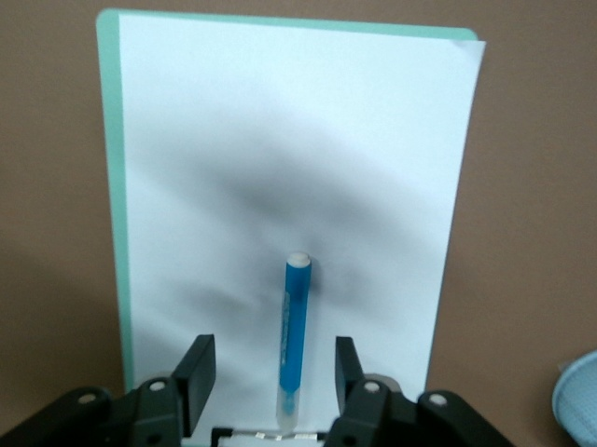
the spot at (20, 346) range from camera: 10 inches
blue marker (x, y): (296, 326)
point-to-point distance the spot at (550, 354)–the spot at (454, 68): 8 inches
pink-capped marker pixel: not in view
